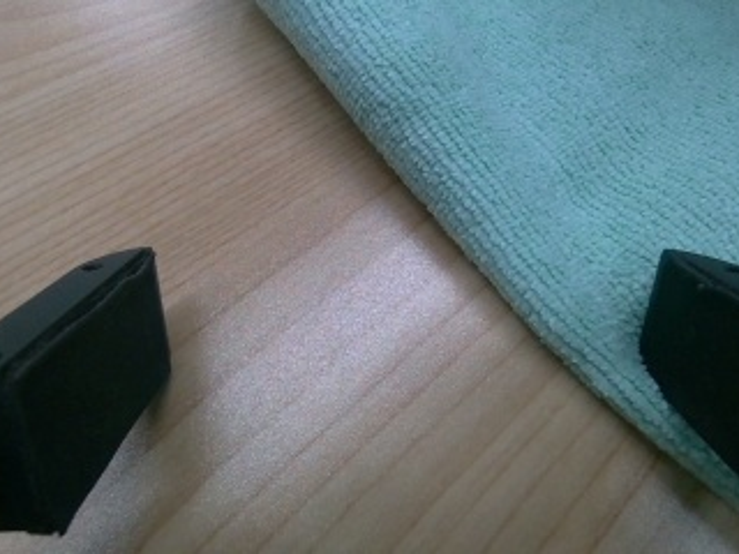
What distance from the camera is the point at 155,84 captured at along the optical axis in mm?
124

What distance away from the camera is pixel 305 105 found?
12.2cm

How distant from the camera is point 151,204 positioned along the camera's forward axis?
110 millimetres

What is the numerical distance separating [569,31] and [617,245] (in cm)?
6.0

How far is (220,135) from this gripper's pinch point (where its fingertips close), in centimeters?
5.8

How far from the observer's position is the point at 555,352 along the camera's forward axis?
92 mm

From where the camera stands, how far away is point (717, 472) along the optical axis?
8.3 centimetres

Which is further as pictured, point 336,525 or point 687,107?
point 687,107

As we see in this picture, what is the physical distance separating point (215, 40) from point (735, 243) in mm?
129

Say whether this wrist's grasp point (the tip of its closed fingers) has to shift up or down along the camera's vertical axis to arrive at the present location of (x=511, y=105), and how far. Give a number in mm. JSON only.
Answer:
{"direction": "up", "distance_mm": 39}

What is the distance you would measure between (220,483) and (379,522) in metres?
0.029

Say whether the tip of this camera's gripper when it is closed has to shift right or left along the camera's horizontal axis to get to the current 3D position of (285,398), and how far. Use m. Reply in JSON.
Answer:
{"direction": "left", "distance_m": 0.026}

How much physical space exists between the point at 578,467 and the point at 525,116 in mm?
71

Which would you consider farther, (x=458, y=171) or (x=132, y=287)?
(x=458, y=171)

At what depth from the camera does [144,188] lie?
0.368ft

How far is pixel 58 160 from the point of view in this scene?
115 mm

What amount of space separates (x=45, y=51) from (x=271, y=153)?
68 mm

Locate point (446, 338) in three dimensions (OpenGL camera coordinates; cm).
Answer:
(1.5, -1.2, -10.0)

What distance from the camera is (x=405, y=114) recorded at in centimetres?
9.9

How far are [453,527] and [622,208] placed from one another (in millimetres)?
69

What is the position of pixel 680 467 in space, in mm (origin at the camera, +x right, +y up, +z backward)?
(56, -35, -90)

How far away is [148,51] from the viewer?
128 mm

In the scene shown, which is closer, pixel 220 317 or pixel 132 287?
pixel 132 287

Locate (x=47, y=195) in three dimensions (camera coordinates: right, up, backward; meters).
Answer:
(-0.072, 0.018, -0.111)

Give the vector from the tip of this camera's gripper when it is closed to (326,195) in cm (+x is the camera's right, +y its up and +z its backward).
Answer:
(-2.0, 2.0, -0.1)
